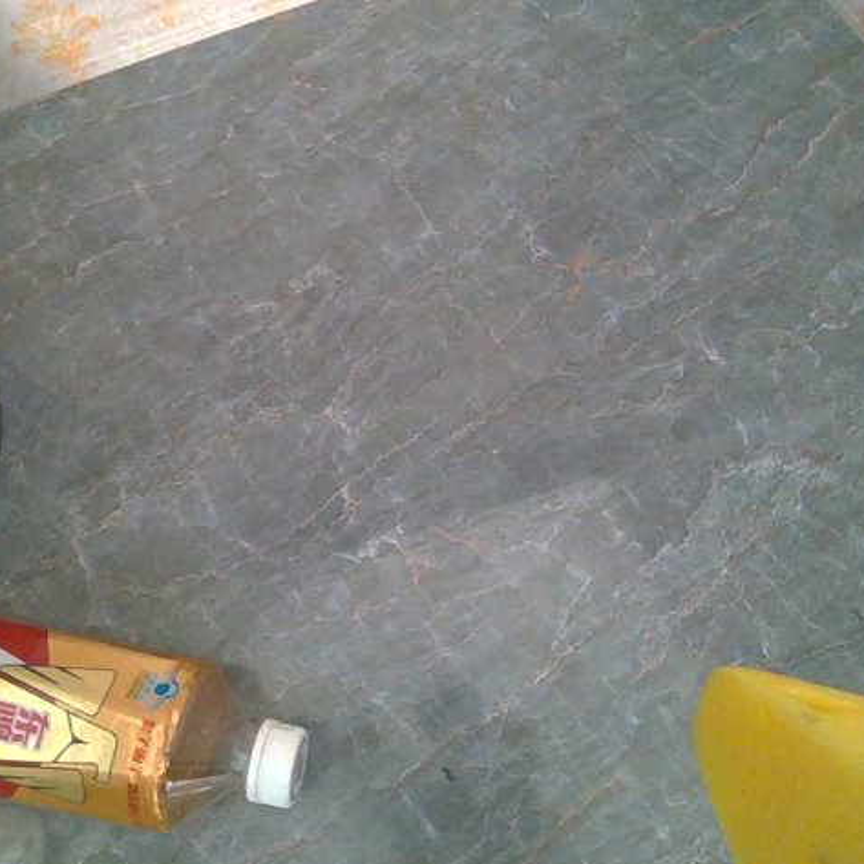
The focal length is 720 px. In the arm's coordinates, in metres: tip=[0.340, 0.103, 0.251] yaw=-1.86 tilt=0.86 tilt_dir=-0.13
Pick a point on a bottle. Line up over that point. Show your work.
Bottle: at (110, 731)
Going straight down, the gripper lands at: (438, 718)
Offset right in the image ≈ -0.117 m
Offset up in the image ≈ -0.006 m
Image right, in the arm's axes = (cos(yaw), sin(yaw)) = (cos(-1.86), sin(-1.86)) = (-0.285, -0.958)
Image up, in the arm's axes = (-sin(yaw), cos(yaw)) = (0.958, -0.285)
Move = offset right × image right + offset up × image up = -0.117 × (-0.285, -0.958) + (-0.006) × (0.958, -0.285) = (0.028, 0.114) m
New position = tip + move = (0.340, 0.103) + (0.028, 0.114) = (0.368, 0.217) m
Length of the move = √(0.028² + 0.114²) = 0.117 m
Already lined up (within 0.02 m)? 0.117 ≥ 0.02, so no
